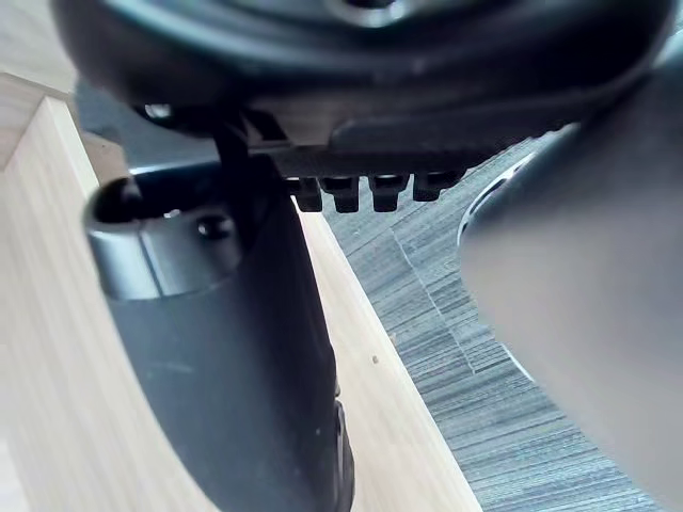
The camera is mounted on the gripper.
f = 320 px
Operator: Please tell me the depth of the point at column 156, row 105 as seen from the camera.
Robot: 0.047 metres
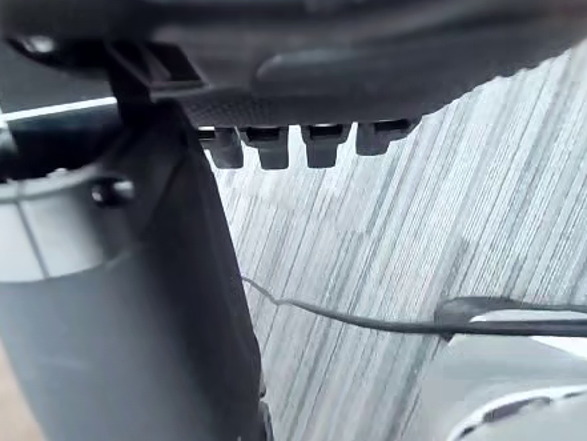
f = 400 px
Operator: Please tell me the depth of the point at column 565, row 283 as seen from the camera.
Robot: 0.546 metres
